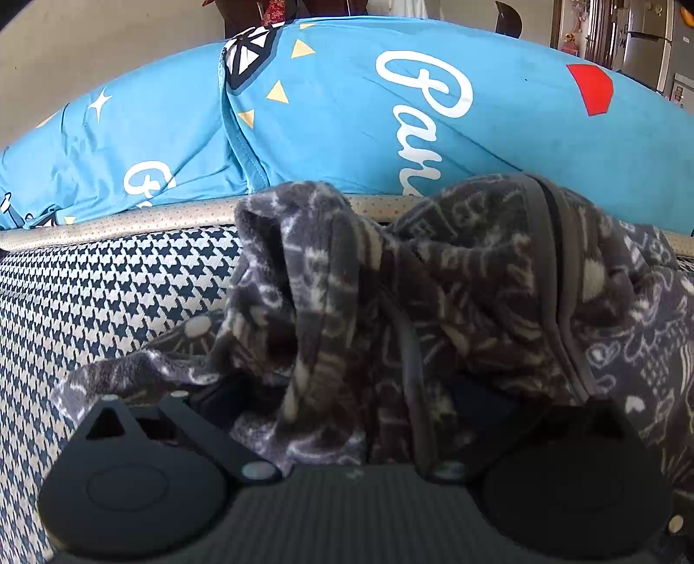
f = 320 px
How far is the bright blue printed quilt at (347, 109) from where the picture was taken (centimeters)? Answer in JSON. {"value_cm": 23.8}
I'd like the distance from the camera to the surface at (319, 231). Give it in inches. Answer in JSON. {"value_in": 4.1}
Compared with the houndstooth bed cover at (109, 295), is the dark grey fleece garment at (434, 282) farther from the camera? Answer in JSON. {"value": false}
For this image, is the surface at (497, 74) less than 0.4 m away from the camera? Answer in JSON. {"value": true}
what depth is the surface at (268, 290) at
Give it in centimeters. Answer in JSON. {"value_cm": 11.4}
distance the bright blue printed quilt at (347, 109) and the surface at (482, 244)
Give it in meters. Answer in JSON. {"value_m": 0.196}
